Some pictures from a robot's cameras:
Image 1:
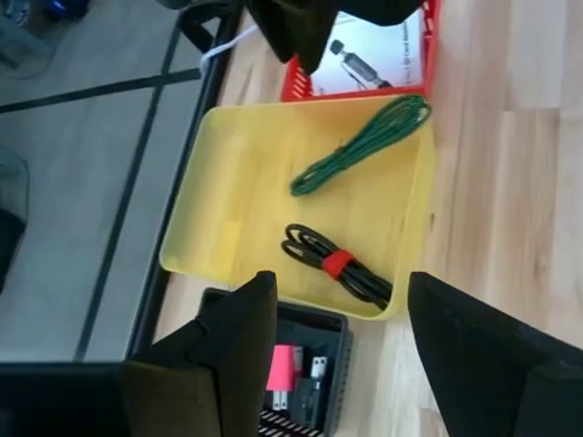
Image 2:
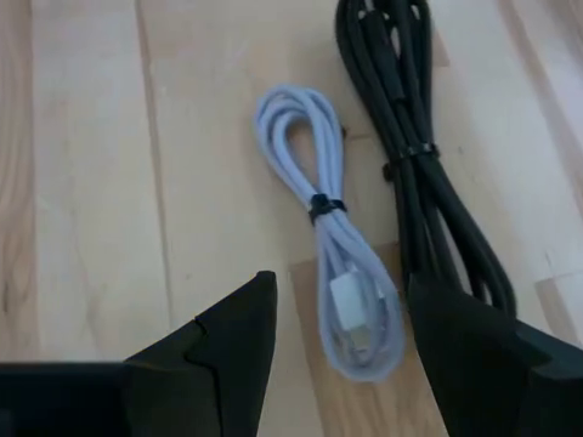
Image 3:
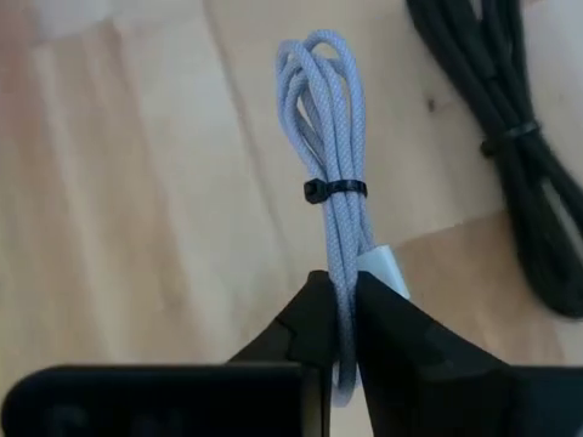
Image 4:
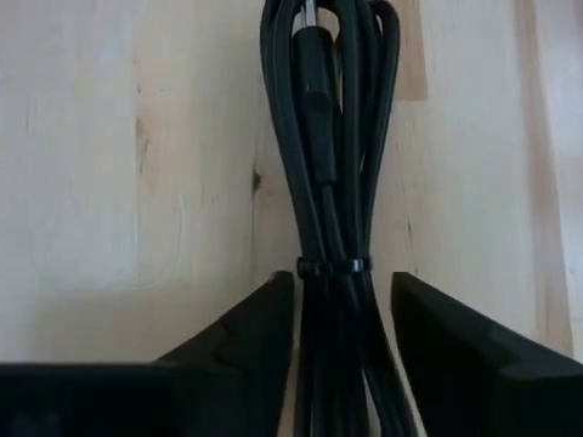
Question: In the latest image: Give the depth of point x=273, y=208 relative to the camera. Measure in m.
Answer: Measured from the camera, point x=273, y=208 is 0.12 metres away.

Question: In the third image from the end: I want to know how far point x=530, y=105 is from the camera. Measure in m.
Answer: The camera sees point x=530, y=105 at a depth of 0.17 metres.

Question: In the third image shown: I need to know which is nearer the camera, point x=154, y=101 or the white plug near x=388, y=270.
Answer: Comparing point x=154, y=101 with the white plug near x=388, y=270, the nearer to the camera is the white plug near x=388, y=270.

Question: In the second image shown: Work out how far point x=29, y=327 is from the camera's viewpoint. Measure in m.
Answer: Point x=29, y=327 lies at roughly 0.14 metres from the camera.

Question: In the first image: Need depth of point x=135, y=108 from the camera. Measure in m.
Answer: The distance between the lens and point x=135, y=108 is 2.23 metres.

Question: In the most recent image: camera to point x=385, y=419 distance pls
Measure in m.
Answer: Point x=385, y=419 is at a depth of 0.10 metres.

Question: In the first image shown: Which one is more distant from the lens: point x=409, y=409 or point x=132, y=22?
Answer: Depth comparison of point x=409, y=409 and point x=132, y=22: the farther is point x=132, y=22.

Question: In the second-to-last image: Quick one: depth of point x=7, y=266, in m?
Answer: The depth of point x=7, y=266 is 0.19 metres.

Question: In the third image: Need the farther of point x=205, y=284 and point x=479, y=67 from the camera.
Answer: Given point x=205, y=284 and point x=479, y=67, the farther one from the lens is point x=205, y=284.

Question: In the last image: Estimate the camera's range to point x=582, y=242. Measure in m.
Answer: Looking through the camera, point x=582, y=242 is about 0.13 metres away.

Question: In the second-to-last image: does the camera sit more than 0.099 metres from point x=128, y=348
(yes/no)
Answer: Yes

